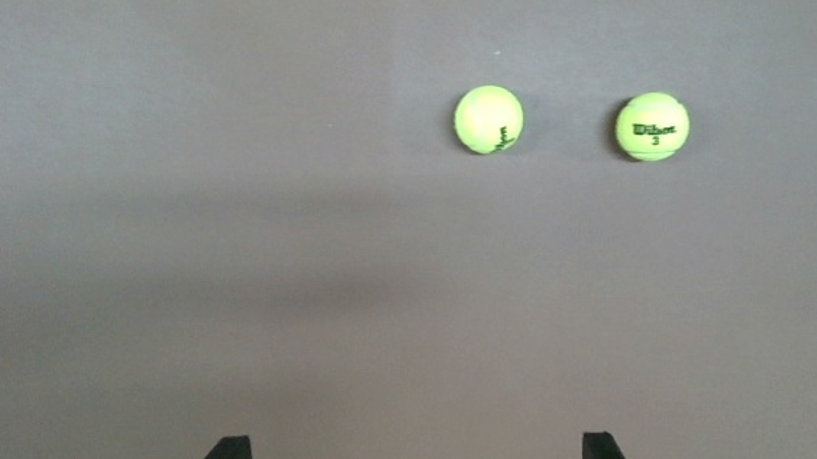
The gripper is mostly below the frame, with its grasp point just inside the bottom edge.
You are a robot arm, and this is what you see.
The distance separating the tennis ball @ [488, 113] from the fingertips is 42.2 centimeters.
